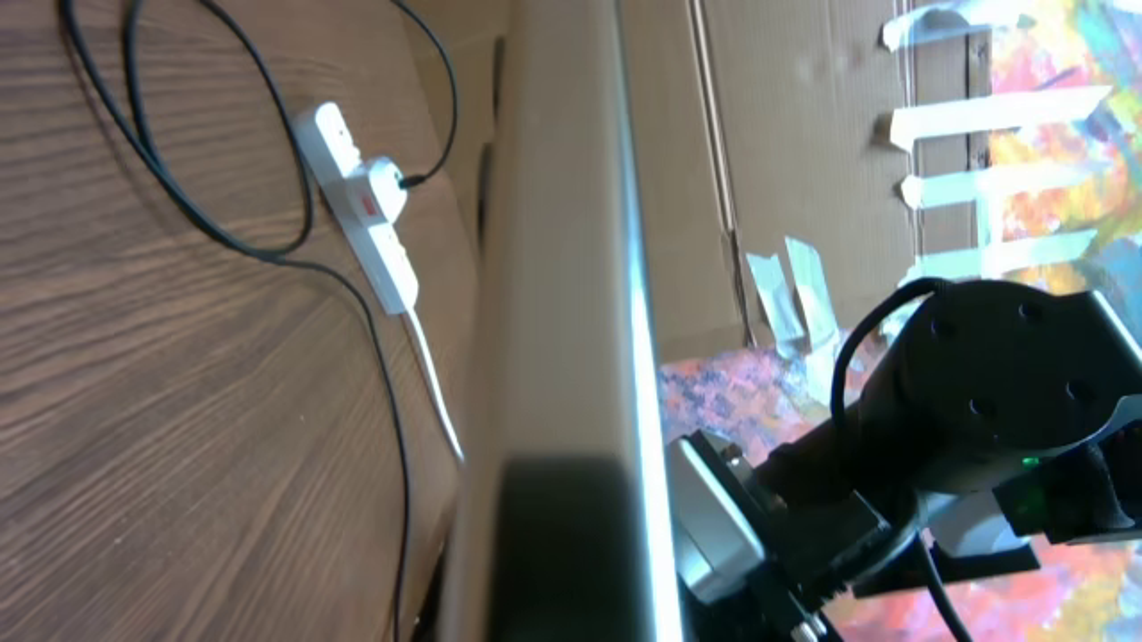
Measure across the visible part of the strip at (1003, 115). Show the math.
Actual size ≈ 33.1 cm
Edge pixels: (890, 131), (1098, 102)
Apparent size = √((1098 - 890)² + (131 - 102)²) = 210 px
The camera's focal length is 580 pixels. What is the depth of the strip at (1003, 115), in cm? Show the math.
Distance from the camera = focal length · actual size / apparent size = 580 · 33.1 / 210 = 91.4 cm
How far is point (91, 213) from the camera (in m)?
0.28
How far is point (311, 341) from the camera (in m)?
0.44
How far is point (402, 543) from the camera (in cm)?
51.5
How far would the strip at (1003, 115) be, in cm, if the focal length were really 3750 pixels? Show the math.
Distance from the camera = focal length · actual size / apparent size = 3750 · 33.1 / 210 = 591.1 cm
